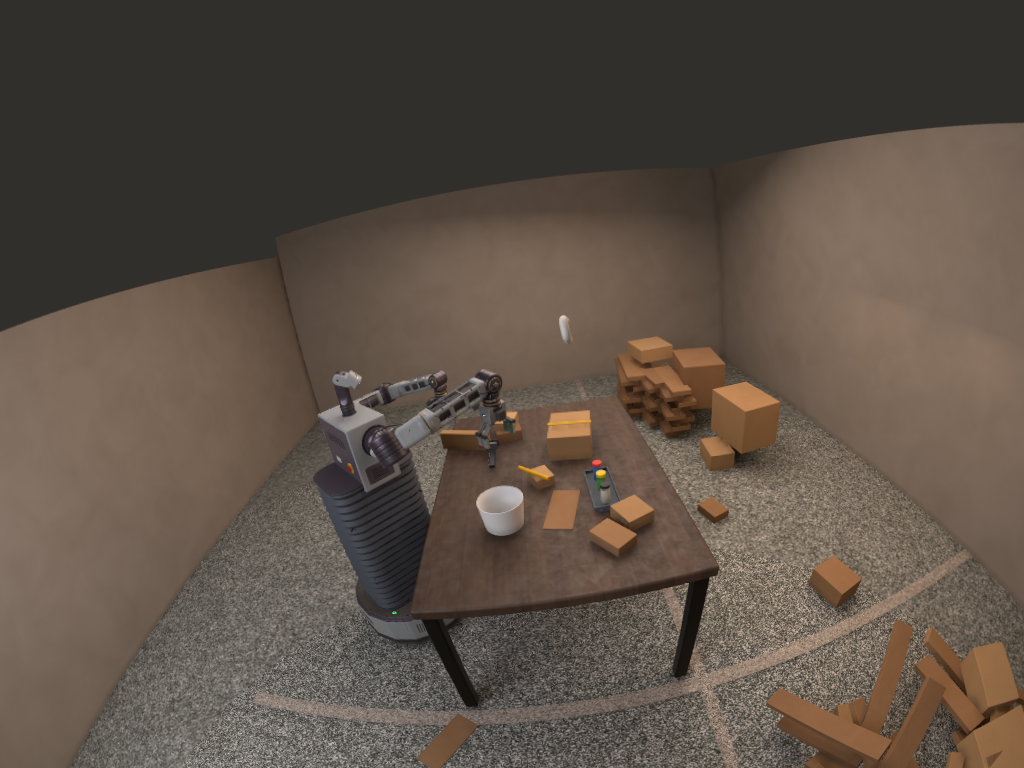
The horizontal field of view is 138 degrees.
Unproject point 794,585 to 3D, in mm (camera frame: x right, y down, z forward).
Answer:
(1546, 1103, 1780)

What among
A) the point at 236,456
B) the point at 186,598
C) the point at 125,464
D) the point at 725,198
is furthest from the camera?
the point at 725,198

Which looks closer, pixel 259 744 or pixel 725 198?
pixel 259 744

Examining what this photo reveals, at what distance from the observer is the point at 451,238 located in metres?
4.58

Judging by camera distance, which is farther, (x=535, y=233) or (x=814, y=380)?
(x=535, y=233)

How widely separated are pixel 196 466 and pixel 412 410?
8.836 feet

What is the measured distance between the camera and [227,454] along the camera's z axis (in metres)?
3.29

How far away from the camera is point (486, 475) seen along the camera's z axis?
202.2 cm

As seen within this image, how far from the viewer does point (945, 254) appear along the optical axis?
1.48 m

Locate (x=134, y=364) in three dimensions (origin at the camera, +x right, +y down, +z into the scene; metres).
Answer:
(-2.801, -0.145, 2.268)

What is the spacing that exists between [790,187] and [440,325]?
402.1 cm

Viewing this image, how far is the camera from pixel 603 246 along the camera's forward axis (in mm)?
4629

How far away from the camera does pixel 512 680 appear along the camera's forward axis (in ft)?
5.46

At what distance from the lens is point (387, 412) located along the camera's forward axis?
202.63 inches

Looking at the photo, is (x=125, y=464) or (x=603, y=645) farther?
(x=125, y=464)

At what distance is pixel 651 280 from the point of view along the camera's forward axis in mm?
4768

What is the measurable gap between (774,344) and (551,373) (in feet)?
8.62

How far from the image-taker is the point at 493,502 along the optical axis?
5.580 ft

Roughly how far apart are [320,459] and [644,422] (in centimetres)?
333.6

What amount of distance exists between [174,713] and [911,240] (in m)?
5.25

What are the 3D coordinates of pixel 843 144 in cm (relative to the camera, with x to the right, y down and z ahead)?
(244.5, -176.6, 209.5)

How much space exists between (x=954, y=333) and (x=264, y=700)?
14.429ft

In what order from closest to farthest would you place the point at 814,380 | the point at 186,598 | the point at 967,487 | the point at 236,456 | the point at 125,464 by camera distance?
the point at 967,487 → the point at 125,464 → the point at 186,598 → the point at 814,380 → the point at 236,456
